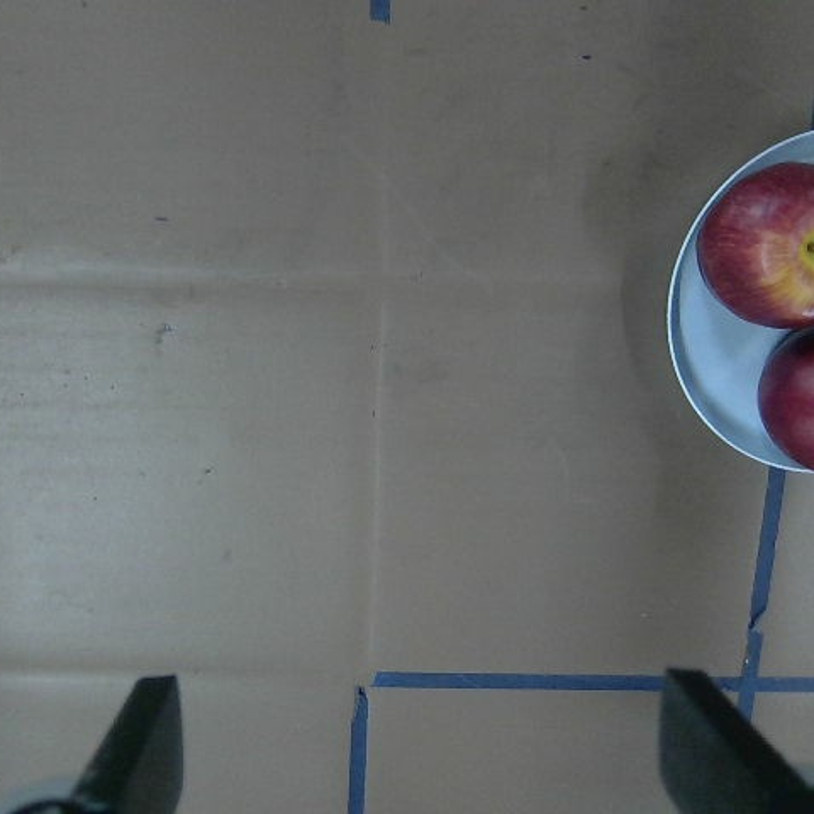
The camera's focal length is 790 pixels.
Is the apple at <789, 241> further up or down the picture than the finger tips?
Up
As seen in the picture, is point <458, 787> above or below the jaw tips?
Below
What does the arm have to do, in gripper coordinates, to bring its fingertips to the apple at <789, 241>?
Right 18.3 cm / up 11.3 cm / forward 21.3 cm
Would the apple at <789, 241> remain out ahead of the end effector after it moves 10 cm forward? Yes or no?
Yes
